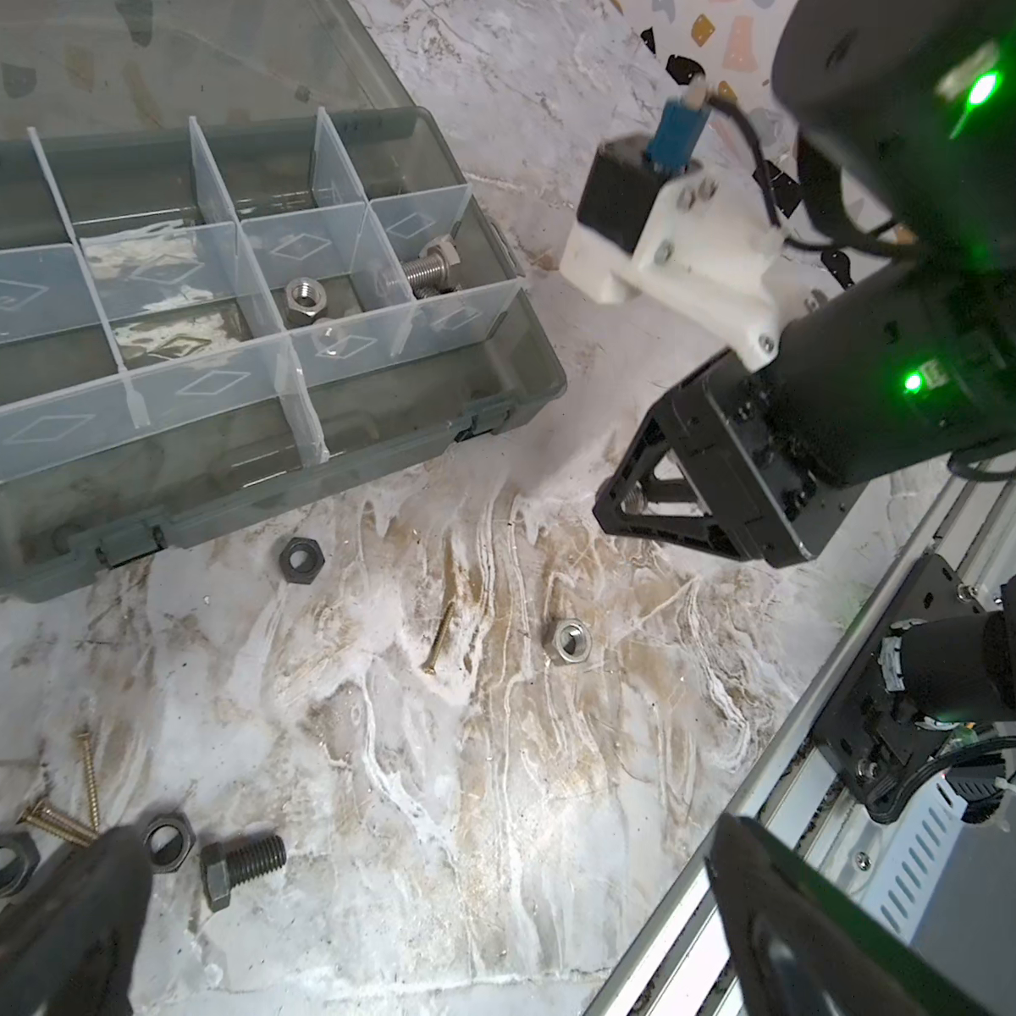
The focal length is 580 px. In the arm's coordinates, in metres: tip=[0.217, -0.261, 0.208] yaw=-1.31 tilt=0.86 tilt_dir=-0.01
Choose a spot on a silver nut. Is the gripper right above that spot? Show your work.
Silver nut: pixel (307, 299)
Spot straight below the gripper: (304, 801)
Error right in the picture: about -0.018 m
Error up in the picture: about 0.262 m
Picture right, in the arm's axes = (cos(yaw), sin(yaw)) = (cos(-1.31), sin(-1.31)) = (0.258, -0.966)
Picture up, in the arm's axes = (-sin(yaw), cos(yaw)) = (0.966, 0.258)
Move = error right * picture right + error up * picture up = -0.018 * (0.258, -0.966) + 0.262 * (0.966, 0.258) = (0.248, 0.085) m
New position = tip + move = (0.217, -0.261) + (0.248, 0.085) = (0.465, -0.176) m
Length of the move = sqrt(0.248^2 + 0.085^2) = 0.262 m
Lined up (within 0.02 m)? 0.262 >= 0.02, so no
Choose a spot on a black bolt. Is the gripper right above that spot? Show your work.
Black bolt: pixel (244, 866)
Spot straight below the gripper: (304, 801)
Error right in the picture: about -0.025 m
Error up in the picture: about -0.022 m
Picture right, in the arm's axes = (cos(yaw), sin(yaw)) = (cos(-1.31), sin(-1.31)) = (0.258, -0.966)
Picture up, in the arm's axes = (-sin(yaw), cos(yaw)) = (0.966, 0.258)
Move = error right * picture right + error up * picture up = -0.025 * (0.258, -0.966) + (-0.022) * (0.966, 0.258) = (-0.028, 0.018) m
New position = tip + move = (0.217, -0.261) + (-0.028, 0.018) = (0.189, -0.243) m
Length of the move = sqrt((-0.028)^2 + 0.018^2) = 0.033 m
Lined up (within 0.02 m)? 0.033 >= 0.02, so no
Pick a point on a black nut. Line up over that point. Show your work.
Black nut: pixel (303, 560)
Spot straight below the gripper: (304, 801)
Error right in the picture: about -0.008 m
Error up in the picture: about 0.110 m
Picture right, in the arm's axes = (cos(yaw), sin(yaw)) = (cos(-1.31), sin(-1.31)) = (0.258, -0.966)
Picture up, in the arm's axes = (-sin(yaw), cos(yaw)) = (0.966, 0.258)
Move = error right * picture right + error up * picture up = -0.008 * (0.258, -0.966) + 0.110 * (0.966, 0.258) = (0.104, 0.036) m
New position = tip + move = (0.217, -0.261) + (0.104, 0.036) = (0.321, -0.225) m
Length of the move = sqrt(0.104^2 + 0.036^2) = 0.110 m
Lined up before the move (within 0.02 m)? 0.110 >= 0.02, so no
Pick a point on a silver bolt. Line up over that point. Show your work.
Silver bolt: pixel (424, 267)
Spot straight below the gripper: (304, 801)
Error right in the picture: about 0.047 m
Error up in the picture: about 0.275 m
Picture right, in the arm's axes = (cos(yaw), sin(yaw)) = (cos(-1.31), sin(-1.31)) = (0.258, -0.966)
Picture up, in the arm's axes = (-sin(yaw), cos(yaw)) = (0.966, 0.258)
Move = error right * picture right + error up * picture up = 0.047 * (0.258, -0.966) + 0.275 * (0.966, 0.258) = (0.278, 0.026) m
New position = tip + move = (0.217, -0.261) + (0.278, 0.026) = (0.495, -0.235) m
Length of the move = sqrt(0.278^2 + 0.026^2) = 0.279 m
Lined up before the move (within 0.02 m)? 0.279 >= 0.02, so no
